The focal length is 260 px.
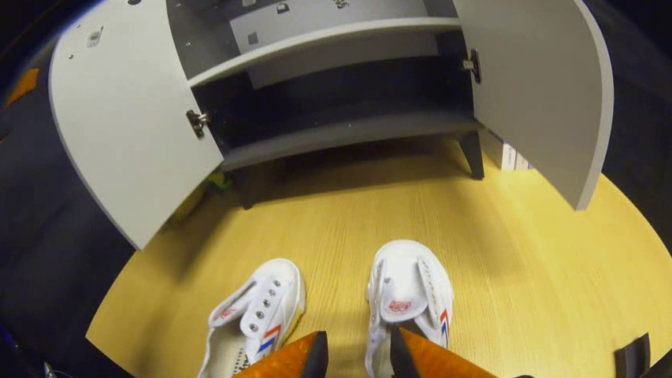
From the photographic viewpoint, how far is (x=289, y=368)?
0.287ft

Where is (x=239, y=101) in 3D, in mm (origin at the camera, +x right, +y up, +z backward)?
(-233, 246, -547)

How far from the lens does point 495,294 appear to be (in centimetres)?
22.1

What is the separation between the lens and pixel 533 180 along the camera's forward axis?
0.370 m

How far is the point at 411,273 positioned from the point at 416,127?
0.820 ft

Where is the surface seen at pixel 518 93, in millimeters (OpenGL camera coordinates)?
(185, 123, -196)

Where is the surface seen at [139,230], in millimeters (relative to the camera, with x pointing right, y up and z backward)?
(-255, -48, -248)

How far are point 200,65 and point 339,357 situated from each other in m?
0.608

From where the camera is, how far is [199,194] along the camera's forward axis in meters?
0.602

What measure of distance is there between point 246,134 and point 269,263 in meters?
0.386

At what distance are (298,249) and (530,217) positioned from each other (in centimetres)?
36.8

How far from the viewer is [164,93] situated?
31.0 centimetres

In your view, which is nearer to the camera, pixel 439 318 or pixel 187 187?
pixel 439 318

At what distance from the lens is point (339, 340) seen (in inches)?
9.03

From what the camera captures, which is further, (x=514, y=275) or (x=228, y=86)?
(x=228, y=86)

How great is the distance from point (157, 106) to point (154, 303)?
0.387 metres

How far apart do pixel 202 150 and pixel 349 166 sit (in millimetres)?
315

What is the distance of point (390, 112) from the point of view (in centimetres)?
46.1

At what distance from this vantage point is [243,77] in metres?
0.571

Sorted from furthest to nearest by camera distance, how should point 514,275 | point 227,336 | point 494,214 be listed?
point 494,214 > point 514,275 > point 227,336

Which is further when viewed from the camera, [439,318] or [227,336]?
[227,336]

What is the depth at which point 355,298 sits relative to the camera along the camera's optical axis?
0.904ft

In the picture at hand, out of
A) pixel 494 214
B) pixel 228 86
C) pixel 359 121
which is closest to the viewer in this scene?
pixel 494 214
